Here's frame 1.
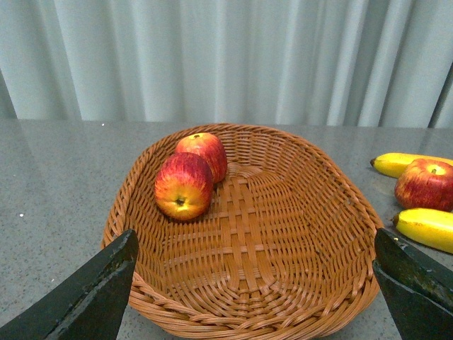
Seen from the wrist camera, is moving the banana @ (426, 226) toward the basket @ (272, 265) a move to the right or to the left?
left

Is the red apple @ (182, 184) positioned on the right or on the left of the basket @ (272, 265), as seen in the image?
left

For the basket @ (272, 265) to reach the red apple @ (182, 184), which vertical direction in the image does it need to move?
up

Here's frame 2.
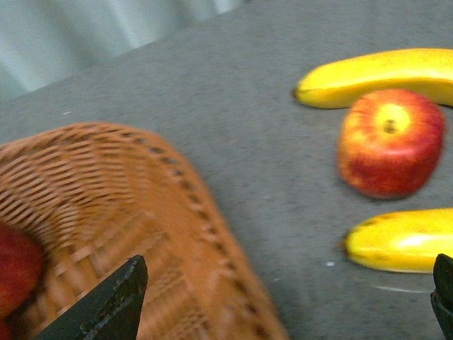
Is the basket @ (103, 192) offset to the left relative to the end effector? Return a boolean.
true

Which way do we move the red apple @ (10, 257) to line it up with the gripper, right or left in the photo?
right

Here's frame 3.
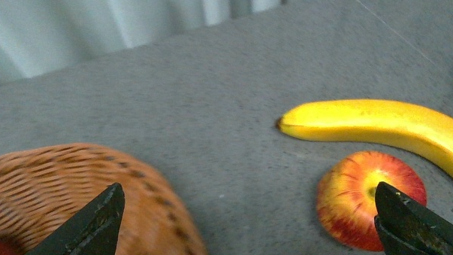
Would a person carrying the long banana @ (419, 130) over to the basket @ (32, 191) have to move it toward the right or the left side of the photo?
left

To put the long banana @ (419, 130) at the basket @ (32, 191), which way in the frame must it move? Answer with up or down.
down

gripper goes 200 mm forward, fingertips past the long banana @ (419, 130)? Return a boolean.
true

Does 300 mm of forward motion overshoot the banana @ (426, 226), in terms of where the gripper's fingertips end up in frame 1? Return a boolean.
true

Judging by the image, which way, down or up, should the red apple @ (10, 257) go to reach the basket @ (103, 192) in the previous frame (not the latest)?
up

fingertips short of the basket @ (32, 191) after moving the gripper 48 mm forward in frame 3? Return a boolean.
true

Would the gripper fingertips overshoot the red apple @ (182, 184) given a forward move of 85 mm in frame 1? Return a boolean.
false

